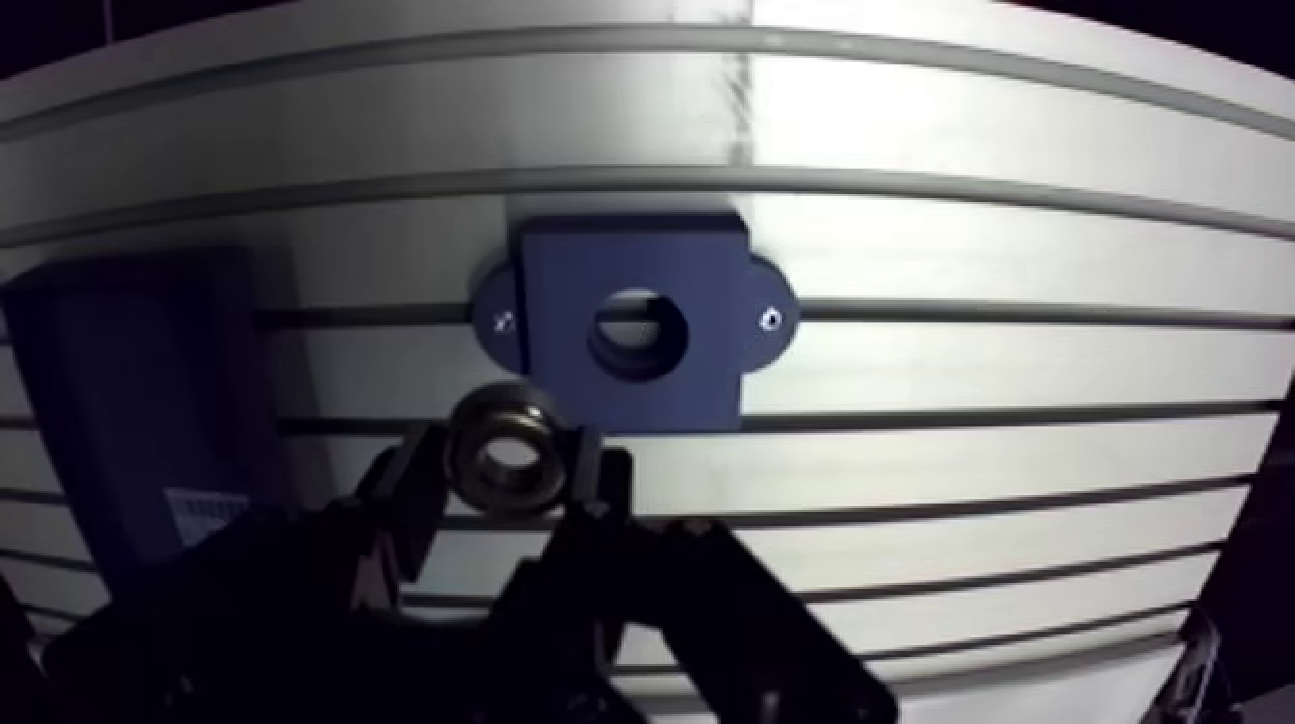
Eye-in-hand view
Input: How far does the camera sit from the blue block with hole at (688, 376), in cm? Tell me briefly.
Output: Approximately 25.9 cm.
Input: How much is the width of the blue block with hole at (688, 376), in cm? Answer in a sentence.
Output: It measures about 7.2 cm.
